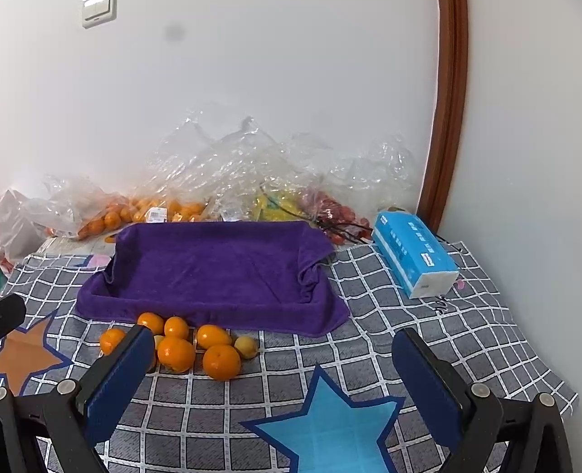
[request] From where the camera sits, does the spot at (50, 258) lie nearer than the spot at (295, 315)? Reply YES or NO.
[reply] NO
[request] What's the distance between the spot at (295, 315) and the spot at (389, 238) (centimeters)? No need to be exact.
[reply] about 21 cm
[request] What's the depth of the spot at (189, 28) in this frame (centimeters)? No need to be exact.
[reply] about 43 cm
